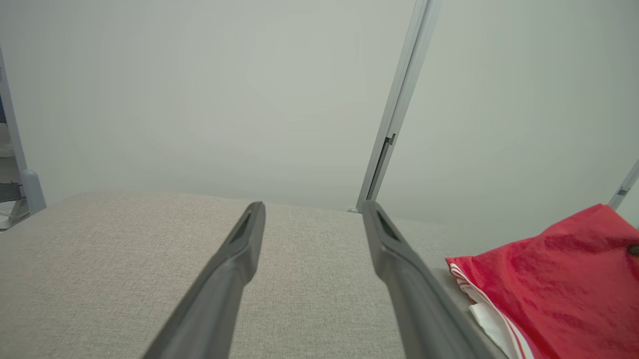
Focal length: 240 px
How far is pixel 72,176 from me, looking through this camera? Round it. 64 cm.
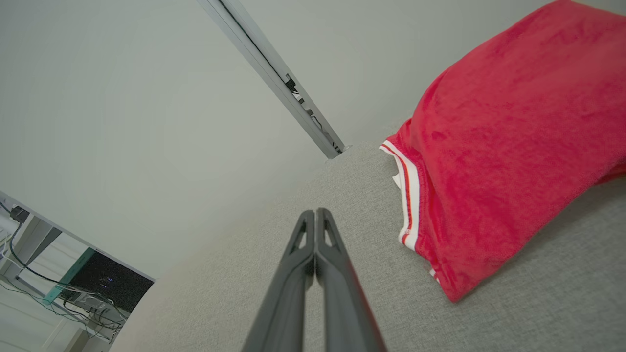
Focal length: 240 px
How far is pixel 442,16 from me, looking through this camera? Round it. 54 cm.
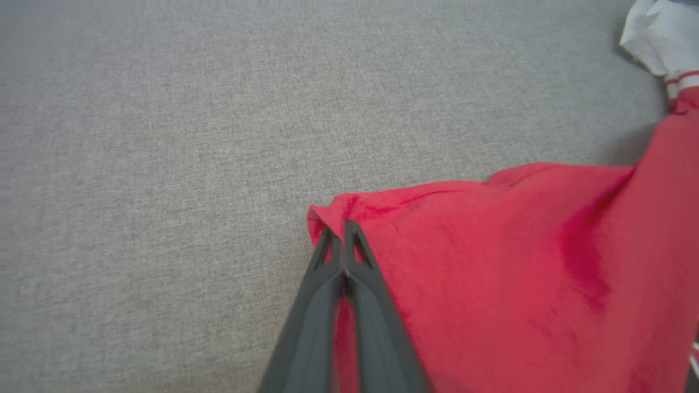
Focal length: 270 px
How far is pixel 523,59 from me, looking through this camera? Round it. 17 cm.
